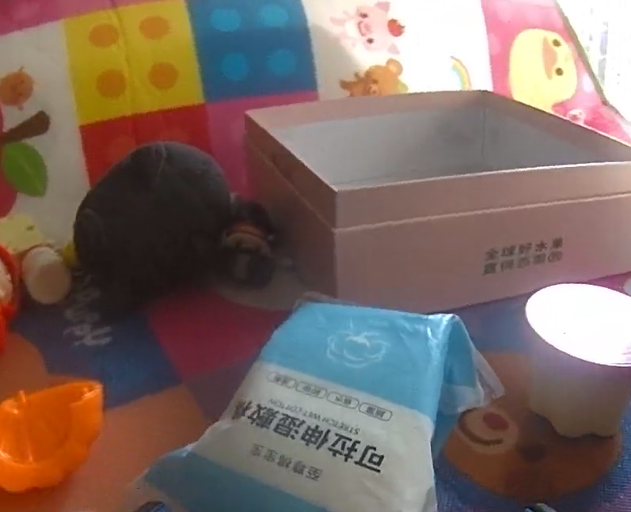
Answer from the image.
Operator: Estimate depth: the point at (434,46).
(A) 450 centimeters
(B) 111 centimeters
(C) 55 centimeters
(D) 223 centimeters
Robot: C
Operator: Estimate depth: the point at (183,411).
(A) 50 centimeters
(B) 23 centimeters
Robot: B
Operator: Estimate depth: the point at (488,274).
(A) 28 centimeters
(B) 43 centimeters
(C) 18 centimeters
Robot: A
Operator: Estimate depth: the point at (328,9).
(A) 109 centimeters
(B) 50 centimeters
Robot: B
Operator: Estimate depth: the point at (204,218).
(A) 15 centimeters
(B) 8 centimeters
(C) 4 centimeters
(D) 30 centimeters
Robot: D
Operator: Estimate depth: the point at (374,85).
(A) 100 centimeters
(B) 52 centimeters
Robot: B
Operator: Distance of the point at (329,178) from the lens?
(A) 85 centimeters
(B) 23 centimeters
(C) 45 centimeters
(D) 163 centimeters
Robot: C
